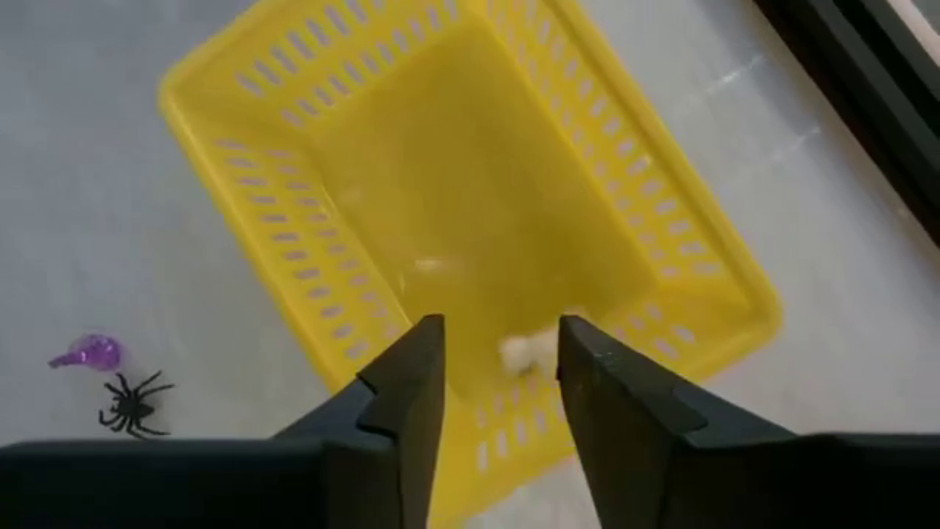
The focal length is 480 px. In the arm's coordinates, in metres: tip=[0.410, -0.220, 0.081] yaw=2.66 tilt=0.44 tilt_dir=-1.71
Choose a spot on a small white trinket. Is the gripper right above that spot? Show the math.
Small white trinket: pixel (525, 350)
Spot straight below the gripper: (525, 322)
Error right in the image ≈ 0.000 m
Error up in the image ≈ -0.009 m
Image right, in the arm's axes = (cos(yaw), sin(yaw)) = (cos(2.66), sin(2.66)) = (-0.886, 0.463)
Image up, in the arm's axes = (-sin(yaw), cos(yaw)) = (-0.463, -0.886)
Move = error right × image right + error up × image up = 0.000 × (-0.886, 0.463) + (-0.009) × (-0.463, -0.886) = (0.004, 0.008) m
Goal = tip + move = (0.410, -0.220) + (0.004, 0.008) = (0.414, -0.212) m
Length of the move = √(0.004² + 0.008²) = 0.009 m
Lined up (within 0.02 m)? 0.009 < 0.02, so yes
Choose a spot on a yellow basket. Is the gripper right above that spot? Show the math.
Yellow basket: pixel (485, 207)
Spot straight below the gripper: (525, 322)
Error right in the image ≈ -0.015 m
Error up in the image ≈ 0.044 m
Image right, in the arm's axes = (cos(yaw), sin(yaw)) = (cos(2.66), sin(2.66)) = (-0.886, 0.463)
Image up, in the arm's axes = (-sin(yaw), cos(yaw)) = (-0.463, -0.886)
Move = error right × image right + error up × image up = -0.015 × (-0.886, 0.463) + 0.044 × (-0.463, -0.886) = (-0.007, -0.046) m
Goal = tip + move = (0.410, -0.220) + (-0.007, -0.046) = (0.403, -0.266) m
Length of the move = √((-0.007)² + (-0.046)²) = 0.047 m
Lined up (within 0.02 m)? 0.047 ≥ 0.02, so no
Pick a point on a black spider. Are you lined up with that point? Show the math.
Black spider: pixel (134, 404)
Spot straight below the gripper: (525, 322)
Error right in the image ≈ -0.168 m
Error up in the image ≈ -0.037 m
Image right, in the arm's axes = (cos(yaw), sin(yaw)) = (cos(2.66), sin(2.66)) = (-0.886, 0.463)
Image up, in the arm's axes = (-sin(yaw), cos(yaw)) = (-0.463, -0.886)
Move = error right × image right + error up × image up = -0.168 × (-0.886, 0.463) + (-0.037) × (-0.463, -0.886) = (0.166, -0.045) m
Goal = tip + move = (0.410, -0.220) + (0.166, -0.045) = (0.576, -0.265) m
Length of the move = √(0.166² + (-0.045)²) = 0.172 m
Lined up (within 0.02 m)? 0.172 ≥ 0.02, so no
